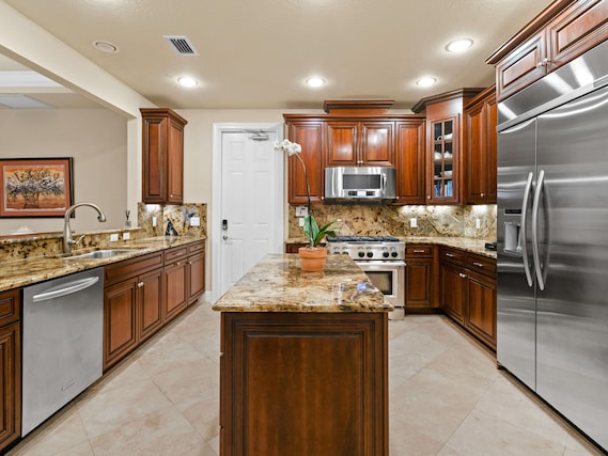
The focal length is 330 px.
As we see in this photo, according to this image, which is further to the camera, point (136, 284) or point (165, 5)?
point (136, 284)

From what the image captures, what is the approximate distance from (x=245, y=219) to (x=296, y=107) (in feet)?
5.62

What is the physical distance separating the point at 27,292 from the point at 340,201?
337 centimetres

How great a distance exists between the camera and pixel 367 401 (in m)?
1.33

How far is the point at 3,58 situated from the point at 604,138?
16.4 ft

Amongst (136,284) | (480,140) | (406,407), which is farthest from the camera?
(480,140)

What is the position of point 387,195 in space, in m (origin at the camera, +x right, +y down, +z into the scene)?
(1.05, -0.41, 4.19)

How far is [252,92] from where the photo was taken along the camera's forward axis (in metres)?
4.00

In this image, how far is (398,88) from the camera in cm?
391

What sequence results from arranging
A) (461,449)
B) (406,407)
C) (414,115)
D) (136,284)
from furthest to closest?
(414,115)
(136,284)
(406,407)
(461,449)

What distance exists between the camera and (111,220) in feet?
15.6

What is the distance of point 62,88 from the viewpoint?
12.8 feet

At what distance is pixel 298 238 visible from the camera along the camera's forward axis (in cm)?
441

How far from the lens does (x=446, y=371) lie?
2629 millimetres

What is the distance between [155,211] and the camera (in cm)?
439

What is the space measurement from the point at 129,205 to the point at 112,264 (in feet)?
6.01

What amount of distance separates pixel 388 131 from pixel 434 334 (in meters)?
2.50

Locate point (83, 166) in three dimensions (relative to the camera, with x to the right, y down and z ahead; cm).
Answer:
(-314, -89, 471)

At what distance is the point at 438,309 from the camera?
4.14 m

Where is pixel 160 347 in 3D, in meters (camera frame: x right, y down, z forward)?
(-1.33, 1.11, 3.06)

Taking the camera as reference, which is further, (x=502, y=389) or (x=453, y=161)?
(x=453, y=161)

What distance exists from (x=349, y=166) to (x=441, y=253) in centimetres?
155

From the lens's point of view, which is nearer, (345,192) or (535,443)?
(535,443)
